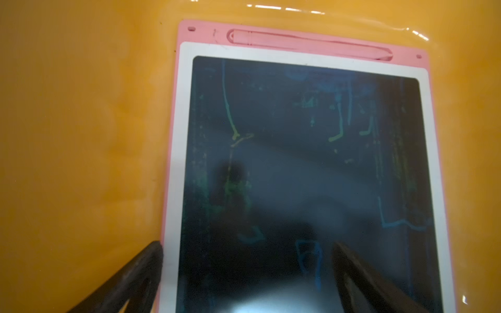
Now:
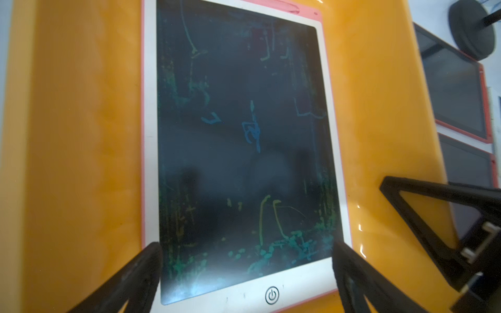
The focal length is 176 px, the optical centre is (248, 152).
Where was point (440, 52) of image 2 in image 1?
out of view
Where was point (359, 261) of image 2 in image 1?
on the gripper
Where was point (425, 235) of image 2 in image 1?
moved
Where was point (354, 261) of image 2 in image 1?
on the gripper
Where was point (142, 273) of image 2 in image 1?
on the gripper
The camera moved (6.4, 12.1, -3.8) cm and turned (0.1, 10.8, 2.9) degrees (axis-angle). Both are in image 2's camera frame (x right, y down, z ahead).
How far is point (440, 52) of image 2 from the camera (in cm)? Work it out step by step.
Same point in image 1: out of view, so can't triangulate
Depth: about 28.2 cm
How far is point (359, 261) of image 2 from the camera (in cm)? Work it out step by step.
Same point in image 1: it moves with the camera, so can't triangulate
Depth: about 7.6 cm
